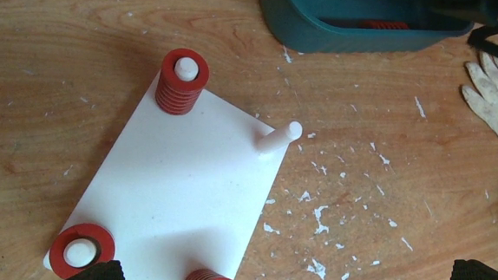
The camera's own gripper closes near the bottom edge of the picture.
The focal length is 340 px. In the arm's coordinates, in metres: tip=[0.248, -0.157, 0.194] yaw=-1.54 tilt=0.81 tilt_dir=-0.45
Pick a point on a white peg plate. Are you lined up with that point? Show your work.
White peg plate: pixel (182, 197)
Where the gripper would land if lowered straight down: (185, 257)
Error right in the picture ~ -0.005 m
Error up in the picture ~ 0.042 m
Picture right, in the arm's axes = (cos(yaw), sin(yaw)) = (cos(-1.54), sin(-1.54)) = (0.031, -1.000)
Picture up, in the arm's axes = (-sin(yaw), cos(yaw)) = (1.000, 0.031)
Move = error right * picture right + error up * picture up = -0.005 * (0.031, -1.000) + 0.042 * (1.000, 0.031) = (0.042, 0.006) m
Goal = tip + move = (0.248, -0.157) + (0.042, 0.006) = (0.290, -0.151) m
Length of the move = sqrt(0.042**2 + 0.006**2) = 0.042 m
Lined up (within 0.02 m)? 0.042 >= 0.02, so no
